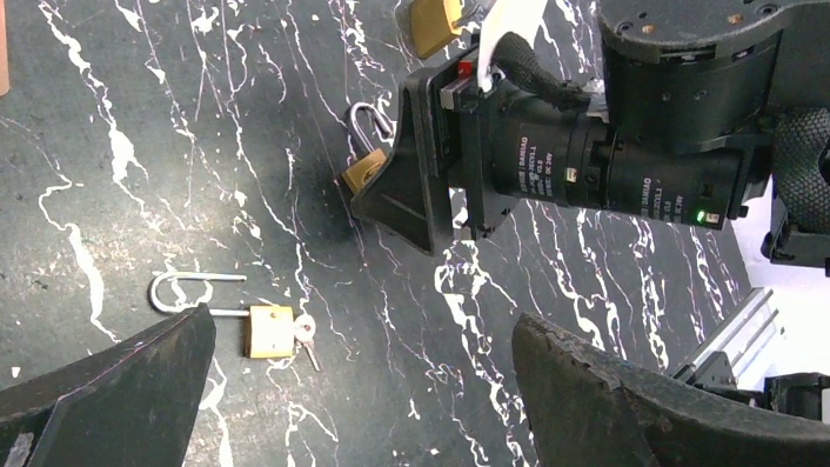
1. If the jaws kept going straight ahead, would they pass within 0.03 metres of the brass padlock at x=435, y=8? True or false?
false
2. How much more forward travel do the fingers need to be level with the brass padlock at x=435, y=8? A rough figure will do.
roughly 0.30 metres
